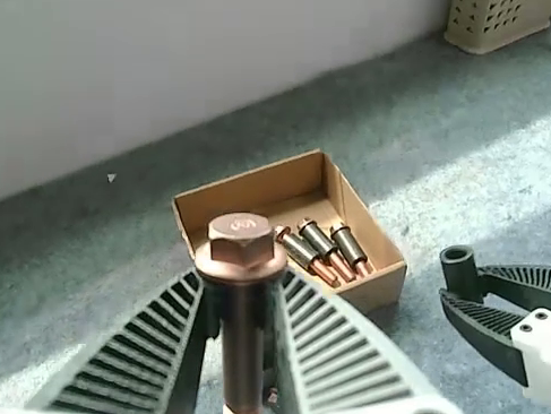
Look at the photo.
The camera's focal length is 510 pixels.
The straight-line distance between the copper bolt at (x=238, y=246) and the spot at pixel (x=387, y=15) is 0.634 meters.
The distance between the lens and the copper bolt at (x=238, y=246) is 0.110 meters.
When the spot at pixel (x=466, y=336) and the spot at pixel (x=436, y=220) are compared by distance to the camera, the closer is the spot at pixel (x=466, y=336).
